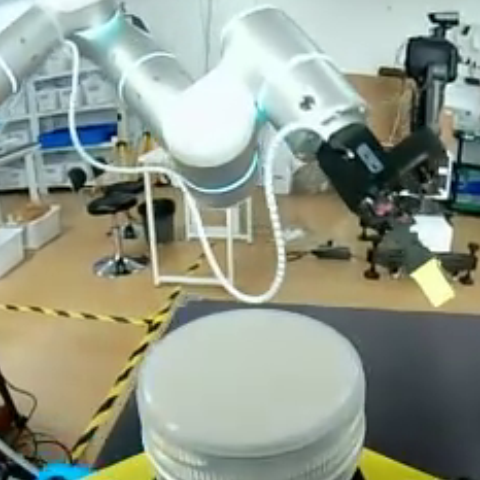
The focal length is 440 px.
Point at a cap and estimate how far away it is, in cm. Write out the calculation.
Pixel: (250, 394)
Opposite edges: (141, 418), (363, 418)
Size in the image = 363 − 141 = 222 px
Actual size ≈ 4.0 cm
Distance from the camera = focal length × actual size ÷ size in the image = 440 × 4.0 ÷ 222 = 7.9 cm
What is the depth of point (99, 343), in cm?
189.5
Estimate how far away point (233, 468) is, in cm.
6.8
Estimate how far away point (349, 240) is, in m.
3.098
